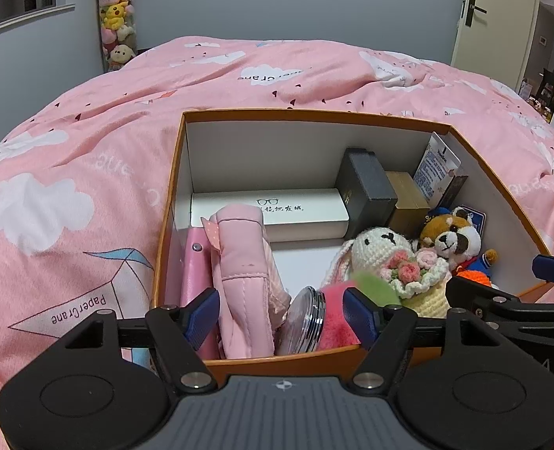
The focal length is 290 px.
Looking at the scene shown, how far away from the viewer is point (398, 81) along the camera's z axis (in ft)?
2.349

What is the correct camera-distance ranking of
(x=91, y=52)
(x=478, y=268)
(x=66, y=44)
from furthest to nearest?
(x=91, y=52) → (x=66, y=44) → (x=478, y=268)

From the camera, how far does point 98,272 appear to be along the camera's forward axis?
182 millimetres

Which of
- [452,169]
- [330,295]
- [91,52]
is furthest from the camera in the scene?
[91,52]

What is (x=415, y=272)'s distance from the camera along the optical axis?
19.1cm

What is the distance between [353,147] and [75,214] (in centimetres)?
27.4

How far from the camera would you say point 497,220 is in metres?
0.234

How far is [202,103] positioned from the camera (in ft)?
1.444

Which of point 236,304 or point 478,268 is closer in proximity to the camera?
point 236,304

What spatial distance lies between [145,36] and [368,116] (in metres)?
2.169

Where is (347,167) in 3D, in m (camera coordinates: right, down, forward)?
(0.073, -0.059, 0.292)

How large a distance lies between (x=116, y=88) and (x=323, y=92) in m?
0.464

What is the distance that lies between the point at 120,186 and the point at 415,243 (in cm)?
30.0

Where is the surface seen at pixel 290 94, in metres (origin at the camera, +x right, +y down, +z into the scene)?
(0.023, -0.227, 0.474)

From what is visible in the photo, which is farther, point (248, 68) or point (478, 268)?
point (248, 68)

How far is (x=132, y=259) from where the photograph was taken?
0.203 m

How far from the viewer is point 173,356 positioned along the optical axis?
2.77 inches

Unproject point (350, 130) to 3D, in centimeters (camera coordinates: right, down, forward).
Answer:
(7.4, -9.6, 28.3)

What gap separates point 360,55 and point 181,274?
2.543 feet

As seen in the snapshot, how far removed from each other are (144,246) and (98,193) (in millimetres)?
65

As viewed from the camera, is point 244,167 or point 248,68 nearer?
point 244,167

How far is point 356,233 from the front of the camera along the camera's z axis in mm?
286

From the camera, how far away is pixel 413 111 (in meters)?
0.596
